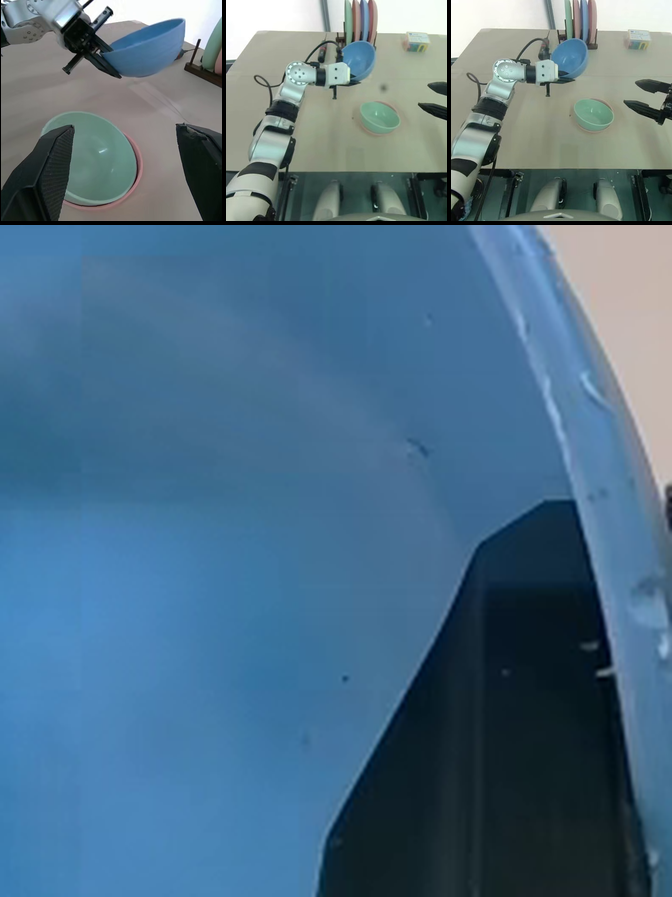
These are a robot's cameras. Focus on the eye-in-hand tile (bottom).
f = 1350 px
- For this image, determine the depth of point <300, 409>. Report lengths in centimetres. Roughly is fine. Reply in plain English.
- Seen from the camera, point <300, 409> lies at a depth of 12 cm.
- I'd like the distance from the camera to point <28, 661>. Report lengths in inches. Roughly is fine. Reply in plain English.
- Along the camera's viewing axis, point <28, 661> is 6 in out.
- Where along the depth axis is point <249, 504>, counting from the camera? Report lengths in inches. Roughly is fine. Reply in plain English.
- The estimated depth of point <249, 504> from the camera is 5 in.
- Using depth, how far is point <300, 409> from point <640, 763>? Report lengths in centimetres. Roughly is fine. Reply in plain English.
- The vector from point <300, 409> to point <640, 763> has a length of 7 cm.
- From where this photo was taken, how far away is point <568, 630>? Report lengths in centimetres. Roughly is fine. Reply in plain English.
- The depth of point <568, 630> is 7 cm.
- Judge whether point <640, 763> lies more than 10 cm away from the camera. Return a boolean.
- False
